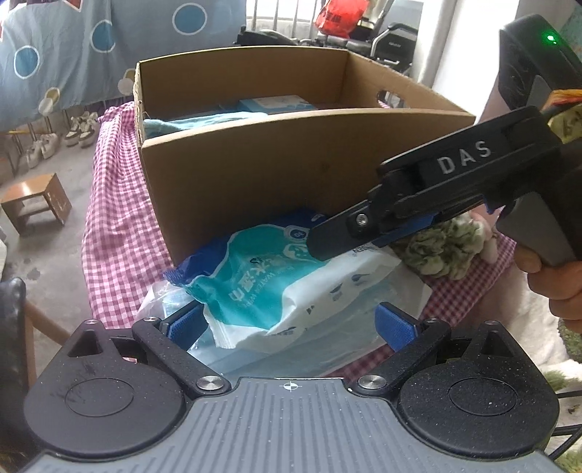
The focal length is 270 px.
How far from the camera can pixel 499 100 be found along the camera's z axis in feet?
2.454

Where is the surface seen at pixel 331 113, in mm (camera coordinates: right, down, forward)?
(28, -89, 175)

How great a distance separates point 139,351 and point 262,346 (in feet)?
0.227

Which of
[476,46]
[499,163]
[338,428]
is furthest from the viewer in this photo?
[476,46]

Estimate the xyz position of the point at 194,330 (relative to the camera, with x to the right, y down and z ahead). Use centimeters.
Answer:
(-4.6, 4.2, 11.9)

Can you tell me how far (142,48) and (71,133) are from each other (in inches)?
25.00

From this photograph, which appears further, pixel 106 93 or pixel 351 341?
pixel 106 93

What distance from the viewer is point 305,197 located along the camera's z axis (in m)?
0.224

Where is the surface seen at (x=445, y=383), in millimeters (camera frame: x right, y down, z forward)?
(39, 36, 55)

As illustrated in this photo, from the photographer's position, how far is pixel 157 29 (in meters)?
1.060

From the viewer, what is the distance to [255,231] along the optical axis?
18.7cm

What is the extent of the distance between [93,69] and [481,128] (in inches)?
70.70

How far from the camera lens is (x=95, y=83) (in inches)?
42.74

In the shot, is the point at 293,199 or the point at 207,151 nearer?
the point at 207,151

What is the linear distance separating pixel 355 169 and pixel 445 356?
0.182m

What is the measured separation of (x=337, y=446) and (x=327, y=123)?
7.27 inches

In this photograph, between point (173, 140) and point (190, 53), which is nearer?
point (173, 140)

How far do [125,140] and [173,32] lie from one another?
138.8cm

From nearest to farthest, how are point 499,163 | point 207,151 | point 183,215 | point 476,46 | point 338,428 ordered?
point 338,428
point 499,163
point 207,151
point 183,215
point 476,46

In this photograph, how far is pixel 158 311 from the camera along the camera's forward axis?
174mm

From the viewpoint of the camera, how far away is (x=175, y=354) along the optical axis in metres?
0.072

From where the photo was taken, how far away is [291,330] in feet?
0.470

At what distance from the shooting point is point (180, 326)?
0.105 metres
